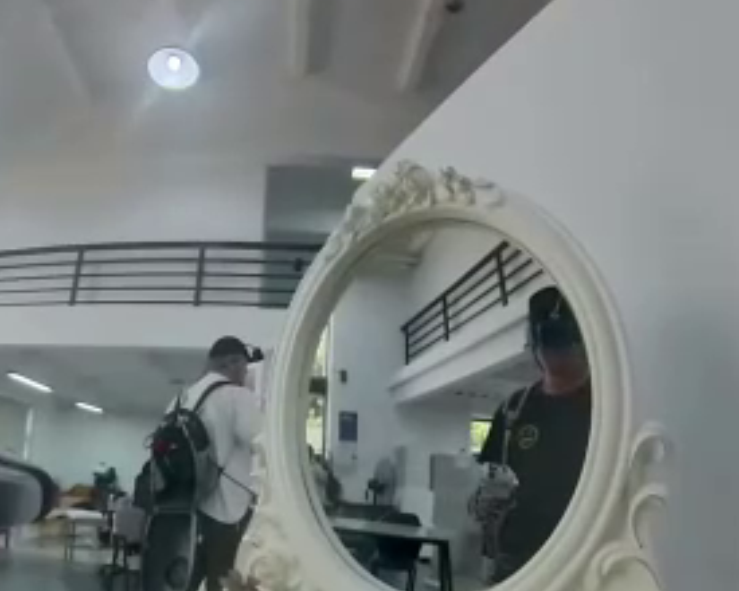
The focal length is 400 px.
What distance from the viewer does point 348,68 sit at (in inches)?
180.50

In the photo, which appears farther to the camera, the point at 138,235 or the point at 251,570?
the point at 138,235

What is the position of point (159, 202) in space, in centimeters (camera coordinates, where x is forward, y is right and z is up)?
(428.8, -228.7, 116.6)

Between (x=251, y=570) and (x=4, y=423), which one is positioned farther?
(x=4, y=423)

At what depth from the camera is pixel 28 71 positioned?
3252mm

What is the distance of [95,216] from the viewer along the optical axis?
3982 millimetres

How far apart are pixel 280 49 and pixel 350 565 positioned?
483.9 cm

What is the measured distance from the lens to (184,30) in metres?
3.72

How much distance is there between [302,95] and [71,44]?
8.340ft

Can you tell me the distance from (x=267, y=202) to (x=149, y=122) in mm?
1715

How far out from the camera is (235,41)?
3.99 m

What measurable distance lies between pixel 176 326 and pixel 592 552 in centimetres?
397.2

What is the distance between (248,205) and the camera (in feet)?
15.08

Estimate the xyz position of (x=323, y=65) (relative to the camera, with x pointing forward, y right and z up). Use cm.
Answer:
(449.7, -37.0, 256.3)

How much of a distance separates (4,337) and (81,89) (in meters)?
2.89

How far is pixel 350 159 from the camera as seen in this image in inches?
211.24

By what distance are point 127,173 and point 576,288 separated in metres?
5.10

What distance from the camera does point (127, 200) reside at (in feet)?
13.74

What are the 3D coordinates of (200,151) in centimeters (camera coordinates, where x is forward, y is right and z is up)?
(479.7, -196.4, 187.3)

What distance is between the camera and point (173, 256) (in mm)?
4048

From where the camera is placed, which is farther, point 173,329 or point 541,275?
point 173,329

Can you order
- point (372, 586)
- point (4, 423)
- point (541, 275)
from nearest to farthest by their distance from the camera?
point (372, 586), point (541, 275), point (4, 423)

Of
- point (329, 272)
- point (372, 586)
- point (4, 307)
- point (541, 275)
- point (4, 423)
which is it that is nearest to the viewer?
point (372, 586)
